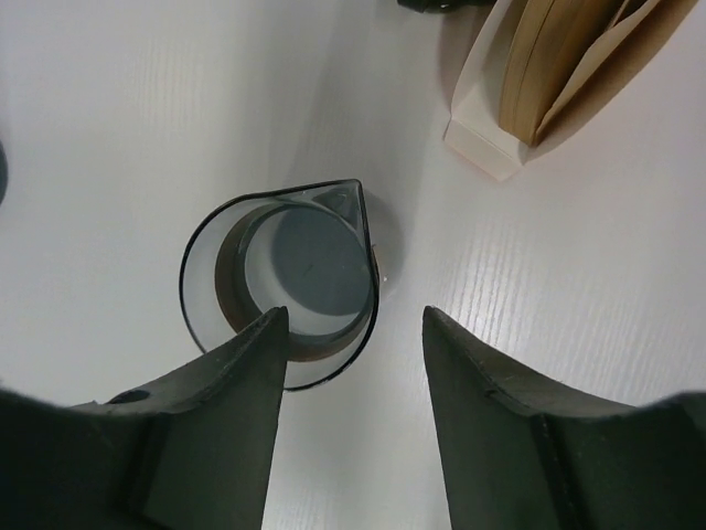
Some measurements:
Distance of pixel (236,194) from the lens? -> 279 millimeters.
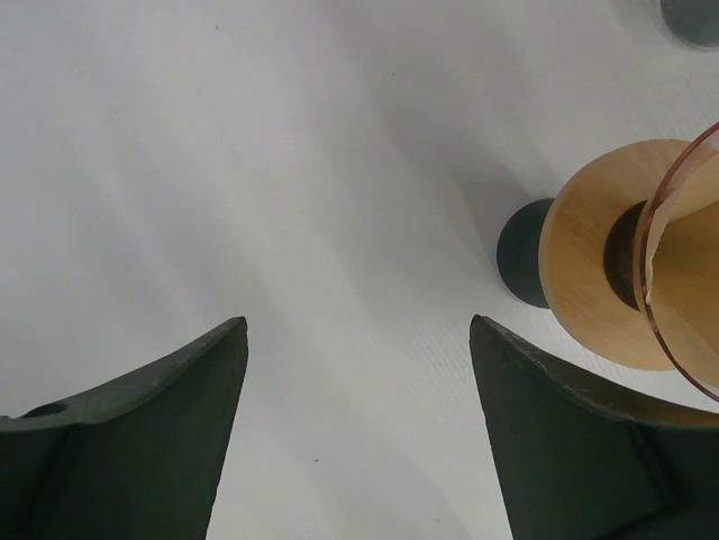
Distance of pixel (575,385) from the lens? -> 87 millimeters.
